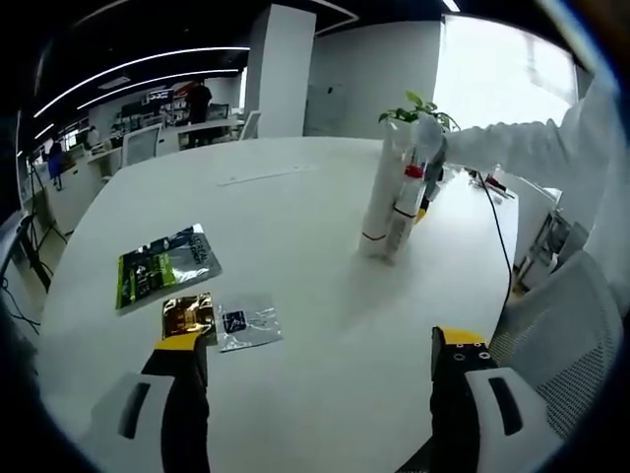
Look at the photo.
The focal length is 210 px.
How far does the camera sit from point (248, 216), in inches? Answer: It's roughly 13.9 in from the lens.
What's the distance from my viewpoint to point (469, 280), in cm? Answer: Roughly 27.1 cm.
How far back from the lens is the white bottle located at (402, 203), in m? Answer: Approximately 0.236 m.
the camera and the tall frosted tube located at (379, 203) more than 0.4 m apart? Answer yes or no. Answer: No.
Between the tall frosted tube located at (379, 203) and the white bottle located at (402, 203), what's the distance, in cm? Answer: About 2.8 cm, straight-line.
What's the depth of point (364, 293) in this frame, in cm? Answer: Approximately 24.1 cm.
